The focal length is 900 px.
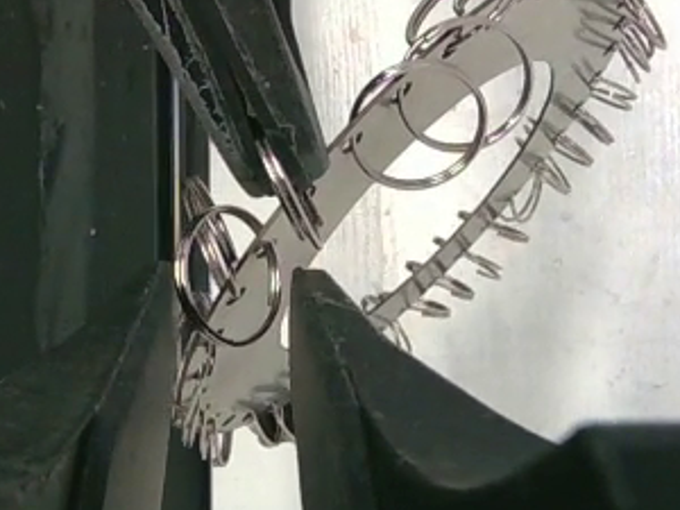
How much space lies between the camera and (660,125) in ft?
1.100

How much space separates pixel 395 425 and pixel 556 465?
4.5cm

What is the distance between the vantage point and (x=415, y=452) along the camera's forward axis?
0.247ft

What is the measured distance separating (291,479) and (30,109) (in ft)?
0.689

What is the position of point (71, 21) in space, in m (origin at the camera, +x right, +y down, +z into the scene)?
(-0.128, -0.111, 0.409)

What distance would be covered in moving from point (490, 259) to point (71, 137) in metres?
0.200

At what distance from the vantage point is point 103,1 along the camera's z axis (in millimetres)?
403

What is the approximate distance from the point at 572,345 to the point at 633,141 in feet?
0.258

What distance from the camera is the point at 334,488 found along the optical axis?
90 millimetres

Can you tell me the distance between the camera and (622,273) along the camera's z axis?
0.340 metres

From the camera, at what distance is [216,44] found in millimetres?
119

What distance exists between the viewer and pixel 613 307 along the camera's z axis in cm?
34.1

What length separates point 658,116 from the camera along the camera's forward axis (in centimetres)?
33.5

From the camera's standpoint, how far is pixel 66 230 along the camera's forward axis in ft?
1.347

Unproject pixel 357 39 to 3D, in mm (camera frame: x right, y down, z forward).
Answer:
(7, -90, 368)

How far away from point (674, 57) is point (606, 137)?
0.125ft

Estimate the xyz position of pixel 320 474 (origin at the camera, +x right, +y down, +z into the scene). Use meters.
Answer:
(-0.002, 0.025, 0.103)
